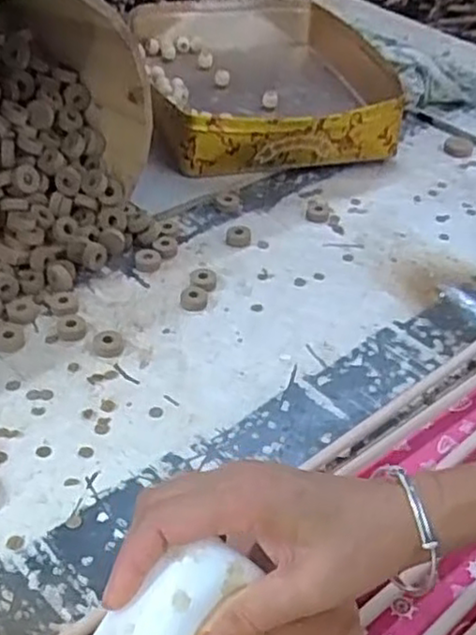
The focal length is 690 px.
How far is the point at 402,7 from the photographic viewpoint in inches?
63.75

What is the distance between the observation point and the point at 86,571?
42.5 cm

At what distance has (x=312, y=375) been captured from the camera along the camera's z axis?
1.938 feet

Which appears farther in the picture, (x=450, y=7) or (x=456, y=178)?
(x=450, y=7)

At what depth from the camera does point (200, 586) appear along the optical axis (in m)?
0.30

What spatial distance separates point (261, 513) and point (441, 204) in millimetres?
593

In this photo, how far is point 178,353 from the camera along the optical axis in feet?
1.97

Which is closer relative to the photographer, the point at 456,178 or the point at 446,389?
the point at 446,389

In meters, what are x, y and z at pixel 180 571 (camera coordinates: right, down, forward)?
(-0.027, 0.116, 0.299)

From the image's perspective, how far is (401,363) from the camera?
60.8cm

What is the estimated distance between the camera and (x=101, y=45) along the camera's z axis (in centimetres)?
69.1

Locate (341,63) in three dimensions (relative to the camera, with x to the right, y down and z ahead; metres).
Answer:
(0.136, -0.322, 1.019)

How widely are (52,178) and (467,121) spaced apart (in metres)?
0.55

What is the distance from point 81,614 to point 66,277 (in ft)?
1.12

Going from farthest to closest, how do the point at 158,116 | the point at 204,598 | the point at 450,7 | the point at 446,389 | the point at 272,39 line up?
the point at 450,7
the point at 272,39
the point at 158,116
the point at 446,389
the point at 204,598

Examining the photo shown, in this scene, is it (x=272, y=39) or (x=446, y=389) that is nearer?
(x=446, y=389)

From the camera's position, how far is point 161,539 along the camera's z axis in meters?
0.30

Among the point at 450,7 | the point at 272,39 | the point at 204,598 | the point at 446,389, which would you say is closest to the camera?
the point at 204,598

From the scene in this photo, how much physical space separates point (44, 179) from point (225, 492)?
49.8 centimetres

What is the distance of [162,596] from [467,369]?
38.9cm

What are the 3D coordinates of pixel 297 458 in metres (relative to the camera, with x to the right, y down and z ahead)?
(0.045, 0.109, 0.515)

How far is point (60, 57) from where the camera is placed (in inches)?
30.68

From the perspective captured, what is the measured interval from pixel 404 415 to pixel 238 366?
0.14 metres
